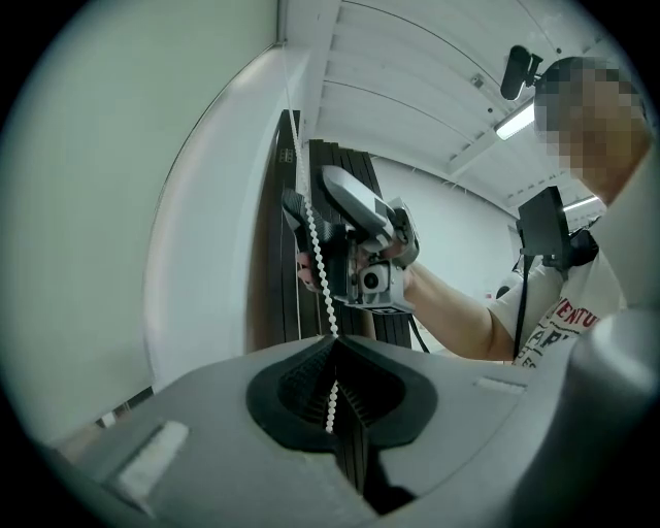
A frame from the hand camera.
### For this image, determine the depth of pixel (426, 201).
Approximately 5.9ft

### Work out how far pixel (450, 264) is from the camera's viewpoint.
Approximately 5.6ft

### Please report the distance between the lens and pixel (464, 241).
Approximately 6.0ft

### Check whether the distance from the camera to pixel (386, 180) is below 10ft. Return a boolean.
True

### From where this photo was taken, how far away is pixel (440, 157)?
Approximately 5.5ft

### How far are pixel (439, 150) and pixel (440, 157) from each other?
Approximately 0.5ft

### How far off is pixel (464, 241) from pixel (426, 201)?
Approximately 2.7ft

